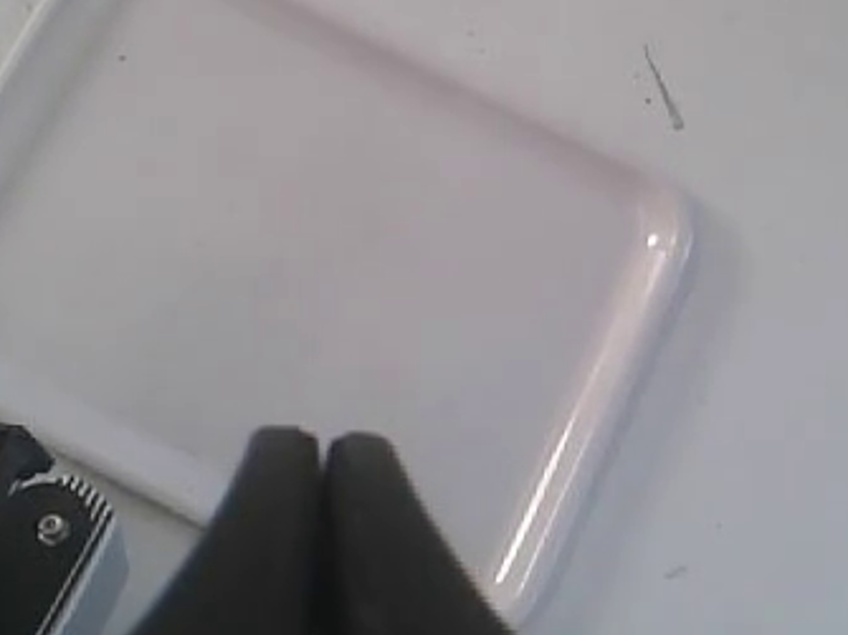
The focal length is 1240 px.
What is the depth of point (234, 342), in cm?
46.7
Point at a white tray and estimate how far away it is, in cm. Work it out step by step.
Location: (213, 218)
Edges: (171, 507), (396, 54)
Size in pixels = √((396 − 171)² + (507 − 54)²) = 506 px
True size ≈ 19.6 cm
Distance from the camera = focal length × true size ÷ size in pixels = 1240 × 19.6 ÷ 506 = 48.0 cm
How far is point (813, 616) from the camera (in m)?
0.440
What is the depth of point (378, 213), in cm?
47.9
